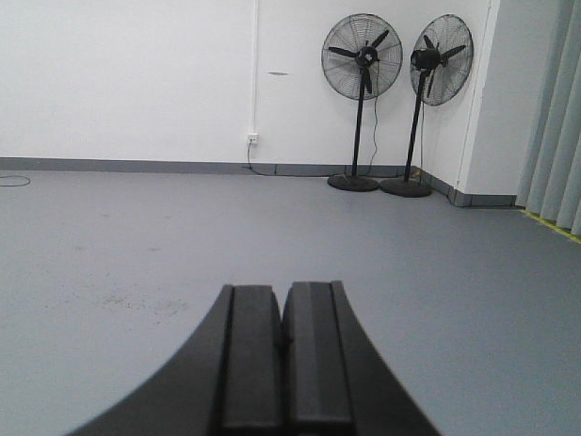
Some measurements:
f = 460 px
Q: Depth to the pedestal fans at pixel column 362, row 56, please. Give it in feet. Round it. Tell me briefly.
A: Approximately 10 feet.
Q: How far is point column 315, row 89 from me, looking through this camera in feet? Round it. Tell me briefly.
A: 11 feet, roughly.
Q: Please tell me whether point column 423, row 247 or point column 360, row 147 is farther from the camera. Tell me briefly.
A: Point column 360, row 147 is further.
Q: Judge whether the faint speckled scuff at pixel column 140, row 300 lies more than 9.4 feet away from the camera.
A: no
Q: please estimate depth for the wall socket at pixel column 253, row 138
Give it in feet. Round it. Tell me briefly.
A: That's 11 feet.
Q: How far is point column 261, row 75 from where the picture was taken in feet? Round it. Tell me briefly.
A: That's 11 feet.
